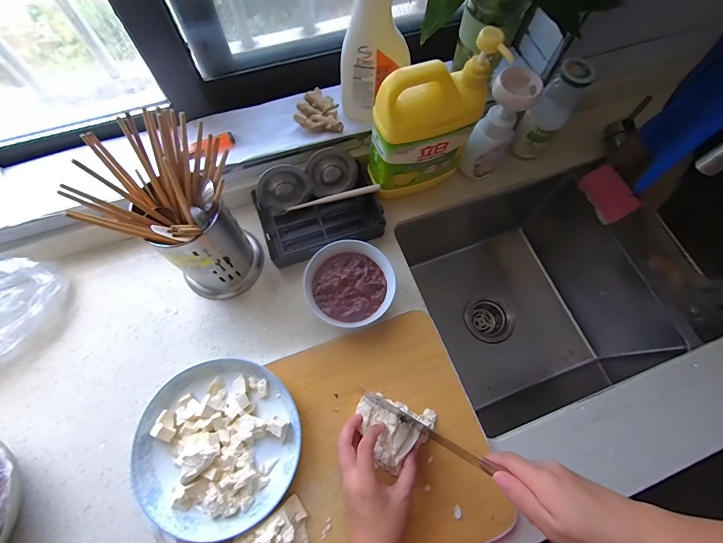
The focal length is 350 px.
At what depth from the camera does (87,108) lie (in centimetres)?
61.4

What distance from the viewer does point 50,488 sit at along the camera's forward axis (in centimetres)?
43.6

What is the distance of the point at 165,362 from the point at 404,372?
0.34 m

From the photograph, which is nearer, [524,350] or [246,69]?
[246,69]

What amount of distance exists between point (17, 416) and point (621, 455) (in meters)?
0.81

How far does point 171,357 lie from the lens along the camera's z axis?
494mm

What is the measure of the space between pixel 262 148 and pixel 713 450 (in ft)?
2.52

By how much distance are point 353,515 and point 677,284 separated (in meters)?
0.76

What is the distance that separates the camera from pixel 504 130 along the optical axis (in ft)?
1.73

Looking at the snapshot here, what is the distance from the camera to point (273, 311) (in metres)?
0.53

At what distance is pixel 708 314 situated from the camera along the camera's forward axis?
661mm

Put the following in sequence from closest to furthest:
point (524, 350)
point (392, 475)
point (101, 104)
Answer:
1. point (392, 475)
2. point (101, 104)
3. point (524, 350)

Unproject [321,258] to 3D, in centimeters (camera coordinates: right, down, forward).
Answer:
(-5.8, -1.9, 49.5)

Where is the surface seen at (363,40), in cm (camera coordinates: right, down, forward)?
(0.3, -28.6, 43.0)

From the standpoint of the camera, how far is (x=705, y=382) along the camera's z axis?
51.1 cm

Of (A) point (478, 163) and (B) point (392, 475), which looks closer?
(B) point (392, 475)

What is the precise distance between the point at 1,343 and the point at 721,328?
3.818ft

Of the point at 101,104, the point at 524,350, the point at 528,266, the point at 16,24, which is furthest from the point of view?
the point at 528,266

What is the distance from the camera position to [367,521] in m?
0.37

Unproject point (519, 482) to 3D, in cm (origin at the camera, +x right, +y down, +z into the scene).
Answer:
(14.5, 19.3, 31.8)

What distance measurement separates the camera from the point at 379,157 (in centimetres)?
50.2

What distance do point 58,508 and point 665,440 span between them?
0.80 metres

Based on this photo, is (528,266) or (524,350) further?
(528,266)
